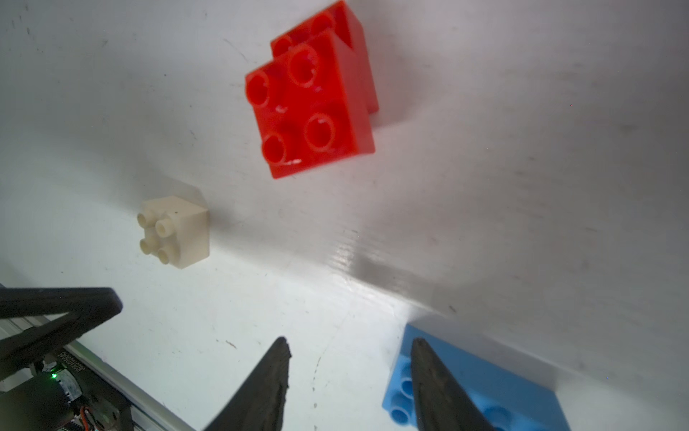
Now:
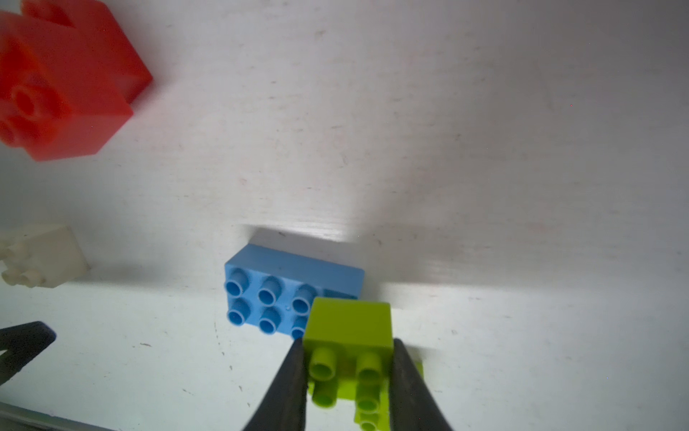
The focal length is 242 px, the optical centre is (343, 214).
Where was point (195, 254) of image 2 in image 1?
[332, 287]
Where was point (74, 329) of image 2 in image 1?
[165, 300]
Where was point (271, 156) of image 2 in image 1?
[482, 228]
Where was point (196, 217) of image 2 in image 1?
[354, 254]
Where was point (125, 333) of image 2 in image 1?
[216, 326]
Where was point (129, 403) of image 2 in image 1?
[186, 386]
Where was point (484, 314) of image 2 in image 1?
out of view
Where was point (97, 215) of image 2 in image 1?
[245, 215]
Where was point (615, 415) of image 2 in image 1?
out of view
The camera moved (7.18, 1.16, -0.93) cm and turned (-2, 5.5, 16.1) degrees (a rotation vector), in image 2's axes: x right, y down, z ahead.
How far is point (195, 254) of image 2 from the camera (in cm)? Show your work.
Same point in image 1: (332, 287)
Lens distortion: small
With the camera's turn undone = (332, 287) rotated by (2, -5.5, -16.1) degrees = (329, 282)
Disparity in x = 329 - 195 = 134 px
Pixels from centre = 329 - 343 = -14 px
Depth = (focal length * move right - pixels from centre * move ahead) / disparity = (242 * 7.18 - (-14) * (-0.93)) / 134 = (1737.56 - 13.02) / 134 = 1724.54 / 134 = 12.9 cm
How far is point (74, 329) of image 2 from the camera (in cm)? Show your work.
Same point in image 1: (165, 300)
Lens distortion: small, but non-square pixels can throw off triangulation
Depth by eye ~ 17.3 cm
